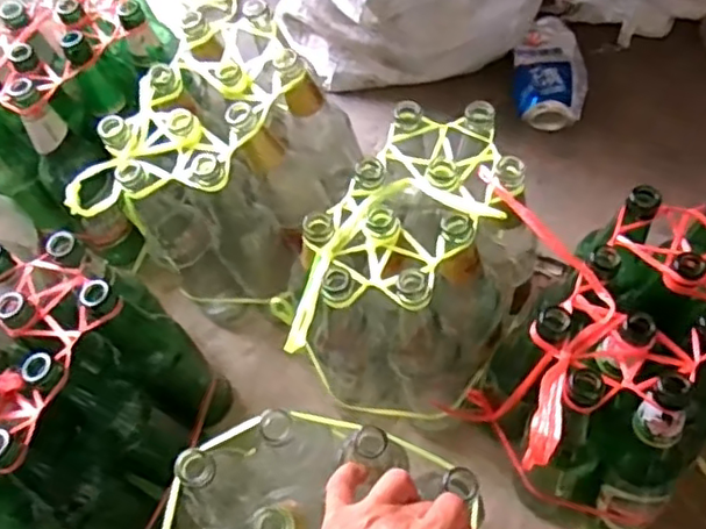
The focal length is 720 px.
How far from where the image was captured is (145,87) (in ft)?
2.23

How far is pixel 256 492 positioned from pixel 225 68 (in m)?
0.39

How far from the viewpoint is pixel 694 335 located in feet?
1.80

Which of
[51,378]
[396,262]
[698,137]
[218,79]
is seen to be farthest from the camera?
[698,137]

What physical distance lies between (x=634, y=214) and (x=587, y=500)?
27.5 cm

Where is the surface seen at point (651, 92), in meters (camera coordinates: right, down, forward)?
(0.391, -0.225, 0.928)

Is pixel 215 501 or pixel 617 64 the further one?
pixel 617 64

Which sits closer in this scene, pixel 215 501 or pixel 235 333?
pixel 215 501

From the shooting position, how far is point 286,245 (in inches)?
30.21

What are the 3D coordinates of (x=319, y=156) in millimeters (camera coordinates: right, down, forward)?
(-36, -117, 784)

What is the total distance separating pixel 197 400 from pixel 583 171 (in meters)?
0.52

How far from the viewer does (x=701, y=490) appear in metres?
0.74

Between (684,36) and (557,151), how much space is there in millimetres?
260

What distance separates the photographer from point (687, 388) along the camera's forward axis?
52.5 cm

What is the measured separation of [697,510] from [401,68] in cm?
58.8

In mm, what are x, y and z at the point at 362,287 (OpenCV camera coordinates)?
(8, 19, 593)

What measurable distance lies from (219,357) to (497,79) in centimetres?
49.8

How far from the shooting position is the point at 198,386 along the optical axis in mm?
721

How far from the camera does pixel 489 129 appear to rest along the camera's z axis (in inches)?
25.53

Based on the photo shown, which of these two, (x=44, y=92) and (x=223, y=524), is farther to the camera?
(x=44, y=92)

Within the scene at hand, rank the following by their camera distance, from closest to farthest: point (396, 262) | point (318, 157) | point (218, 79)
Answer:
point (396, 262) < point (218, 79) < point (318, 157)

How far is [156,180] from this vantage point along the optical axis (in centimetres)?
65.1

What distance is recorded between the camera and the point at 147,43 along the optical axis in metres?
0.76
